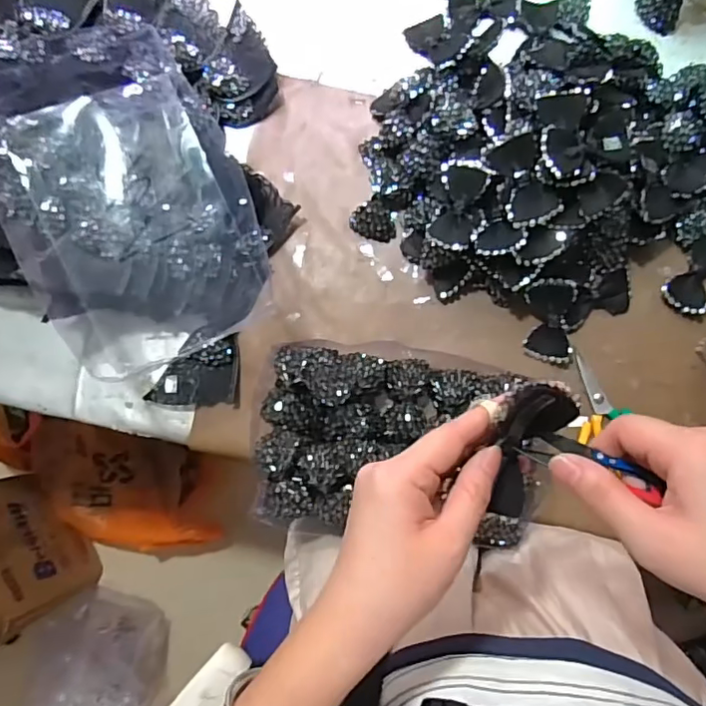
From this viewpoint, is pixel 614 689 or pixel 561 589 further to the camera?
pixel 561 589

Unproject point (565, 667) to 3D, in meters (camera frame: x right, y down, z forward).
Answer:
(0.134, 0.197, 0.327)

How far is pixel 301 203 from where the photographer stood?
689 millimetres

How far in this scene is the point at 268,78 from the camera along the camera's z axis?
0.694 metres

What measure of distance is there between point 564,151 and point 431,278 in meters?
0.195

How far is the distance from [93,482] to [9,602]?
11.19 inches

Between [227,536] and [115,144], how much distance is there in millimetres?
1031

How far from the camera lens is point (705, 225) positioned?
0.622 m

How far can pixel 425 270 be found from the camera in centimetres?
65.6

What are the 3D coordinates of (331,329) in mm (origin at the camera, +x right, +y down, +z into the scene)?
(-23, -26, 664)

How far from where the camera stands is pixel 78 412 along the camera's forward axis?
2.261 ft

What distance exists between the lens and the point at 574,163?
54.9 centimetres

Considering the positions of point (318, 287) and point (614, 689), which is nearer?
point (614, 689)

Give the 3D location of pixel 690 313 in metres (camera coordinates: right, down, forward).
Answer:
(0.393, -0.045, 0.621)

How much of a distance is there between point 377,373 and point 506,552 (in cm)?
23.4

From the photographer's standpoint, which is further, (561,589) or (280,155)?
(280,155)

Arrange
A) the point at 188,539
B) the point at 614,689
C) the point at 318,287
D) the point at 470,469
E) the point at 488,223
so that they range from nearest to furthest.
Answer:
the point at 470,469 → the point at 614,689 → the point at 488,223 → the point at 318,287 → the point at 188,539

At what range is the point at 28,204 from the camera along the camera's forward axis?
2.000 feet

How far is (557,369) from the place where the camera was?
2.055 feet

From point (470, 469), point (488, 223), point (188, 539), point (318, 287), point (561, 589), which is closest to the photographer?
point (470, 469)

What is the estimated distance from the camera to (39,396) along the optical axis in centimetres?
69.4

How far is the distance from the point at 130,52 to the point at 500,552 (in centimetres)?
69.1

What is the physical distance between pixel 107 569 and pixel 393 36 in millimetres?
1331
